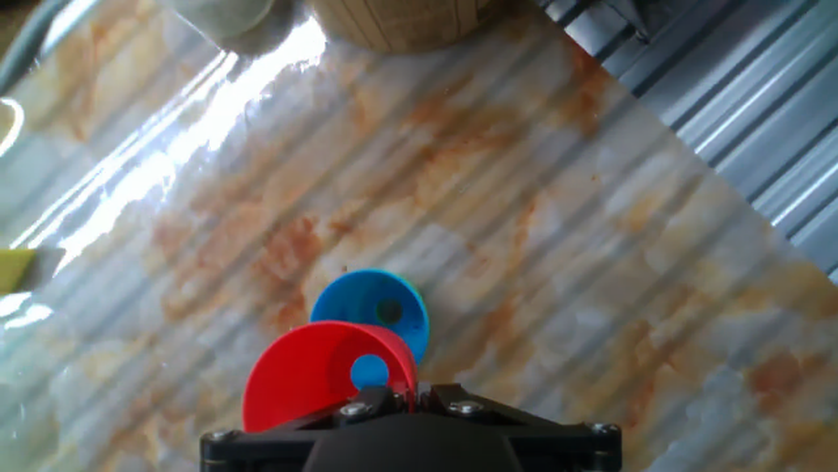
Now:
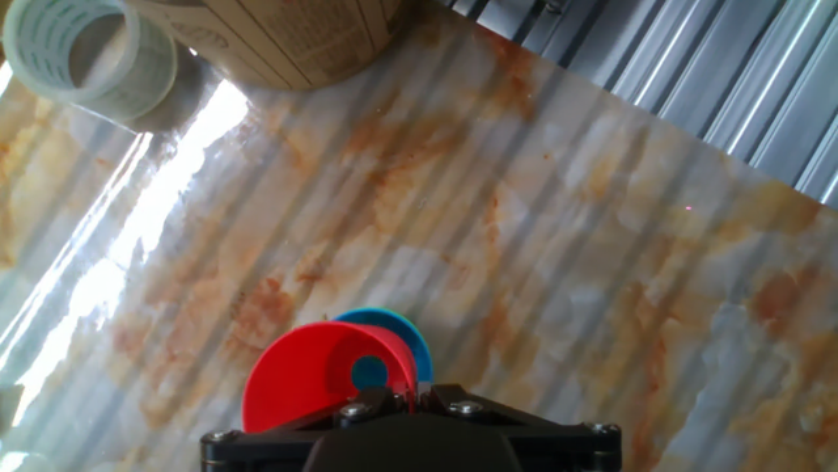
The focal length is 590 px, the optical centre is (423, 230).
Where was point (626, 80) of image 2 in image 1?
[693, 126]
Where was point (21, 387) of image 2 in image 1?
[64, 250]
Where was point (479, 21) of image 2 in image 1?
[567, 30]
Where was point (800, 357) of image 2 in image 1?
[782, 437]
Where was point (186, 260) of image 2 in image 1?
[236, 180]
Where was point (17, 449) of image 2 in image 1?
[47, 304]
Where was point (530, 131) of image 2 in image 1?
[586, 149]
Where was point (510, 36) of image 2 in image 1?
[592, 52]
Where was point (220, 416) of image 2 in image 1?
[230, 327]
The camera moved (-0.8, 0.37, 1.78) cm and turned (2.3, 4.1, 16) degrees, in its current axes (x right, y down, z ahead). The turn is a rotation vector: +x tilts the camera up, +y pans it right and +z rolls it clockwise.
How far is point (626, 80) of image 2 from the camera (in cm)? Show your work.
Match in image 1: (693, 126)
Lens distortion: small
Corrected for the turn = (693, 126) rotated by (-2.3, -4.1, -16) degrees = (608, 90)
Shift in x = 608 − 626 = -18 px
Pixels from centre = 608 − 423 = 185 px
Depth = (focal length × move right − pixels from centre × move ahead) / shift = (590 × (-0.8) − 185 × 1.78) / (-18) = (-472 − 329.3) / (-18) = -801.3 / (-18) = 44.5 cm
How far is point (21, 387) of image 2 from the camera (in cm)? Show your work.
Match in image 1: (64, 250)
Lens distortion: small
Corrected for the turn = (64, 250) rotated by (-2.3, -4.1, -16) degrees = (26, 385)
Shift in x = 26 − 21 = 5 px, too small to triangulate
Depth by eye ≈ 45.1 cm
